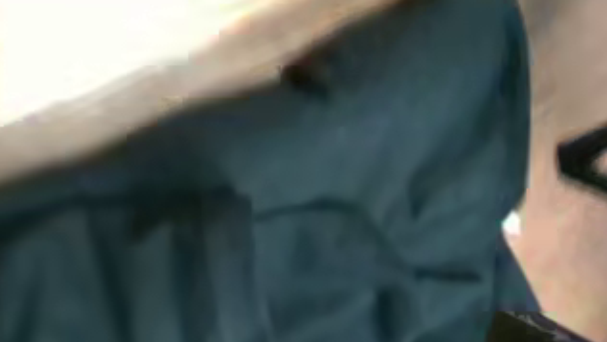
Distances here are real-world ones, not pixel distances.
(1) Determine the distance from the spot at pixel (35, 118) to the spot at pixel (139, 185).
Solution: It's about 1.9 inches.
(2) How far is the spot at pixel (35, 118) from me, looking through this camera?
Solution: I'd estimate 8.9 inches.
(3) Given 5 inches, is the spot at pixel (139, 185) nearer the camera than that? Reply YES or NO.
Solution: NO
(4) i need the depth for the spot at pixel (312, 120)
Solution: Close to 9.6 inches.
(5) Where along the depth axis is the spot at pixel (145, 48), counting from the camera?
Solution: 9.5 inches from the camera.
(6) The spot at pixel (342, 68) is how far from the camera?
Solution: Somewhere near 10.2 inches.
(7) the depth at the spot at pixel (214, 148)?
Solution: About 9.2 inches.
